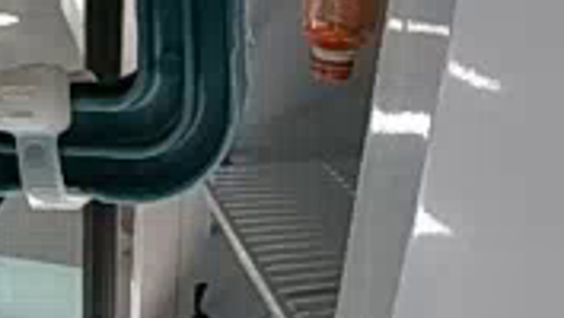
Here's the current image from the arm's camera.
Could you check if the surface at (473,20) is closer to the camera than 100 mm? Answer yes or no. no
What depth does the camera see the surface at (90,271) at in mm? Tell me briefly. 773 mm from the camera.
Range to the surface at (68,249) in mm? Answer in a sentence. I'd say 799 mm.
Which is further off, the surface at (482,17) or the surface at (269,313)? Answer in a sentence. The more distant is the surface at (269,313).
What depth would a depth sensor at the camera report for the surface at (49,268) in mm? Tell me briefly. Somewhere near 807 mm.
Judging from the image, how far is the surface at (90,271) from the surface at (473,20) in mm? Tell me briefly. Close to 633 mm.
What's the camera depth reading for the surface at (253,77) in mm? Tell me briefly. 740 mm or so.
